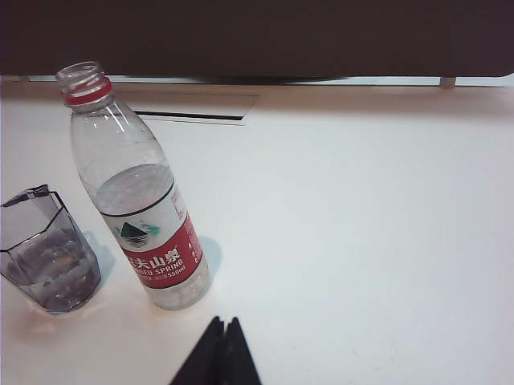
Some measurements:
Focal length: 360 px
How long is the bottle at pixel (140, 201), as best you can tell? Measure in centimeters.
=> About 22.5 cm
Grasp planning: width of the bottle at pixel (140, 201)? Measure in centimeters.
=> About 5.9 cm
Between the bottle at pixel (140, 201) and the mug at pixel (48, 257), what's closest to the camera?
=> The bottle
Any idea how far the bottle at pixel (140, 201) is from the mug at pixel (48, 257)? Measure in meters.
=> About 0.126 m
